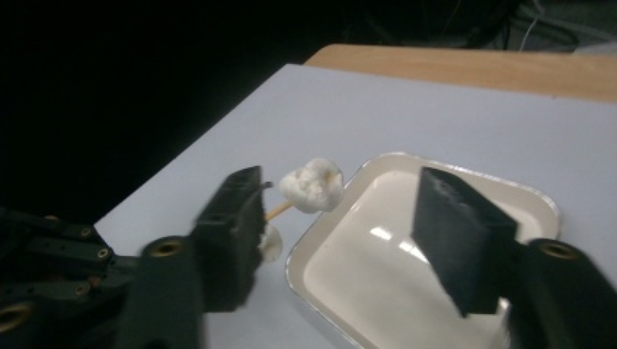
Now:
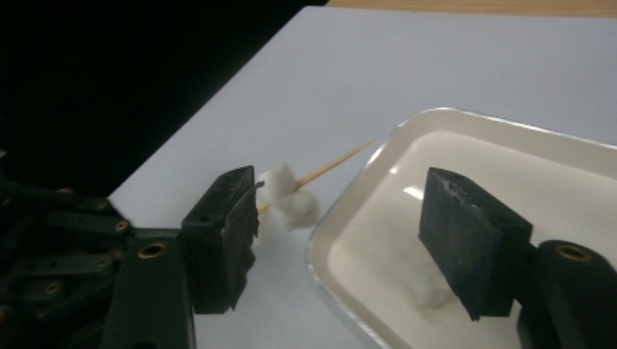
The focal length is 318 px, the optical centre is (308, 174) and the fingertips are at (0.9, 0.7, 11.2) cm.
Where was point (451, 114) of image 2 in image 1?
[403, 157]
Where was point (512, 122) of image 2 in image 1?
[448, 165]
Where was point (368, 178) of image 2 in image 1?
[337, 208]
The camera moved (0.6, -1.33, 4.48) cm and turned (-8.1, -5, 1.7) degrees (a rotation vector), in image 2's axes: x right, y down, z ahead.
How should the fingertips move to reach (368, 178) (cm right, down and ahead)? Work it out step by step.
Same point in image 1: (337, 208)
Lens distortion: small
Without the rotation = (337, 208) rotated by (8.1, 5, -1.7) degrees = (365, 162)
Parallax in y = 162 - 178 = -16 px
Pixels from centre = 162 - 174 = -12 px
Depth = (focal length · move down - pixels from centre · move ahead) / parallax = (318 · (-1.33) - (-12) · 4.48) / (-16) = (-422.94 - (-53.76)) / (-16) = -369.18 / (-16) = 23.1 cm
Right of the camera = (x - centre x) · depth / focal length = (368 - 308) · 23.1 / 318 = 4.4 cm
Down from the camera = (y - centre y) · depth / focal length = (178 - 174) · 23.1 / 318 = 0.3 cm
From the fingertips = (right, down, depth) - fingertips = (4.4, 0.3, 23.1) - (0.9, 0.7, 11.2) = (3.5, -0.4, 11.9) cm
Would the fingertips close on that exact spot? no
